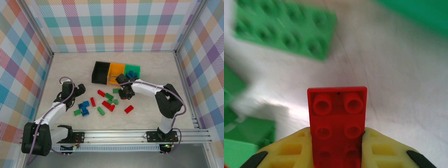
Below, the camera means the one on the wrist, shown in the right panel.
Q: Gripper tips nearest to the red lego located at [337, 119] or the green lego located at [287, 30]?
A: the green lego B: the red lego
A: B
